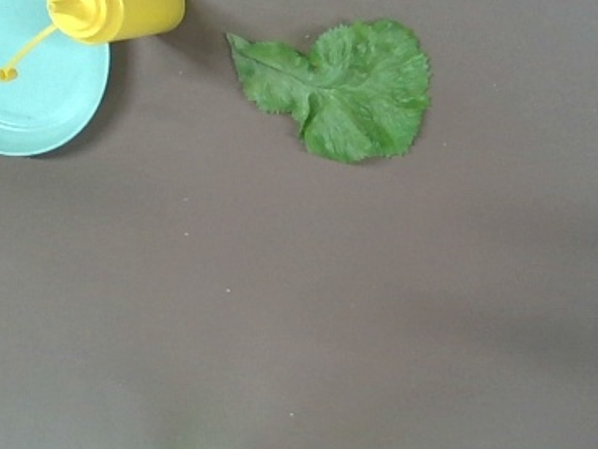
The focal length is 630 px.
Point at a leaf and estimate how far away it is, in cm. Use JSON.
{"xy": [357, 96], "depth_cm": 51.1}
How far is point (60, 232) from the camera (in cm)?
60.4
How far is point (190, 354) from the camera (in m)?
0.638
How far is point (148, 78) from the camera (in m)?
0.536
